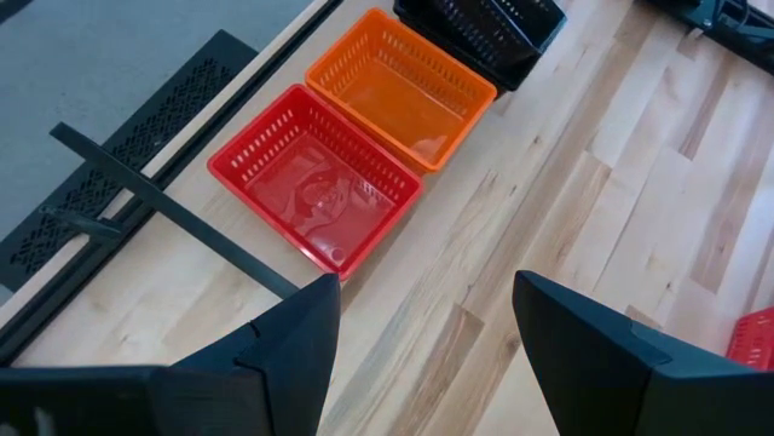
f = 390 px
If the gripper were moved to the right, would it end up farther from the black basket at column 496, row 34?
no
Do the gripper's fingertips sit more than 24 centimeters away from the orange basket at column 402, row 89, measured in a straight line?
yes
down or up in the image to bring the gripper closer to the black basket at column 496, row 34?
up
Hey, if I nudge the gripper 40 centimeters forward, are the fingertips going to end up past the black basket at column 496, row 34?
yes
